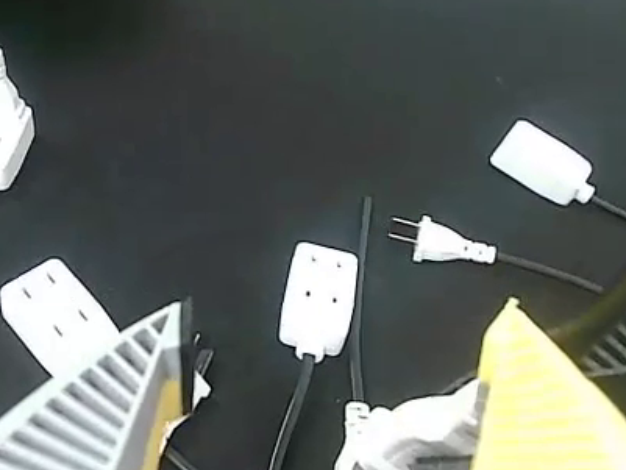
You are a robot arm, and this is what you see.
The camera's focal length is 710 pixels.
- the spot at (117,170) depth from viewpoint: 35.1cm
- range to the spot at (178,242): 33.2cm
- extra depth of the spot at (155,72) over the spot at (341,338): 8.7cm
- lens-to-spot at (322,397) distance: 30.3cm
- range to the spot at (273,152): 38.4cm
